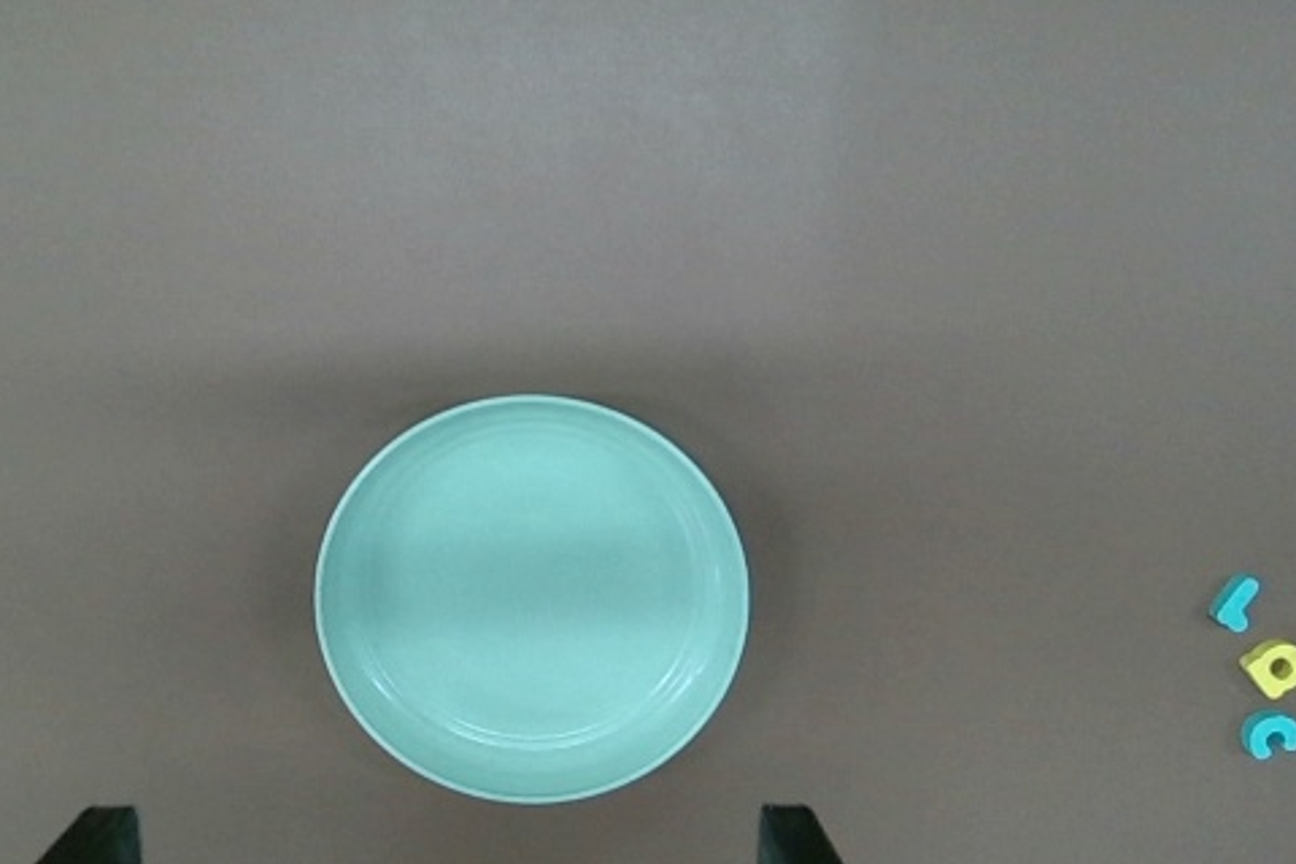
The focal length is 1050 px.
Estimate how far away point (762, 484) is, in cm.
48.9
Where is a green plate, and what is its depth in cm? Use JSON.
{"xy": [538, 581], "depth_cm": 49.6}
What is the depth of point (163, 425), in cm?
48.8
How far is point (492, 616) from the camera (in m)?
0.499
